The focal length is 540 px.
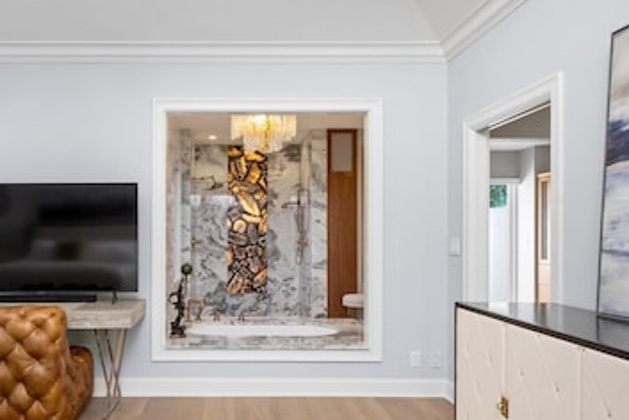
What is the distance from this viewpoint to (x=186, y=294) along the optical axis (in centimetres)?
723

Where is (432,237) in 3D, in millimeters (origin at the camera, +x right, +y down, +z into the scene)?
(845, 219, 4240)

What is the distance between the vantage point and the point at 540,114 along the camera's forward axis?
4.85 m

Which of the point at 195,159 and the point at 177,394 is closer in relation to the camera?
the point at 177,394

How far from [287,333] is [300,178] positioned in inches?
92.4

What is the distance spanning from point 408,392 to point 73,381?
7.87 ft

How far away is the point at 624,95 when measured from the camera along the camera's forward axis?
2.36 m

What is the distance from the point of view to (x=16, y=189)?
3570mm

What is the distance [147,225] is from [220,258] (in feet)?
12.0

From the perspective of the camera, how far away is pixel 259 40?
13.2ft

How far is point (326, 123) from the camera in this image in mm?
7160

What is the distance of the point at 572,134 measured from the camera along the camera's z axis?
2749 mm

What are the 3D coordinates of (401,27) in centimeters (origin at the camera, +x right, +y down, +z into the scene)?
(59, -129, 413)

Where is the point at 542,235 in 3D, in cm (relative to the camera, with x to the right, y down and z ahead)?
(263, 34, 695)

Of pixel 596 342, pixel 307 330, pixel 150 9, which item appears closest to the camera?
pixel 596 342

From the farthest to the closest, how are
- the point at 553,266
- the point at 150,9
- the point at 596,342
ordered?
the point at 150,9
the point at 553,266
the point at 596,342

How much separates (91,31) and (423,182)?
2.66m

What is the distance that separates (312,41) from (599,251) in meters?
2.47

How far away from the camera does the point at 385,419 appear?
354cm

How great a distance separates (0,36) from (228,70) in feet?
5.49

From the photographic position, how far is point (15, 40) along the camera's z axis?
377 centimetres

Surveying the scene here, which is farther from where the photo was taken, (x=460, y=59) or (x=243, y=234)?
(x=243, y=234)

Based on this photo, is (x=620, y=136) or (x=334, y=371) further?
(x=334, y=371)
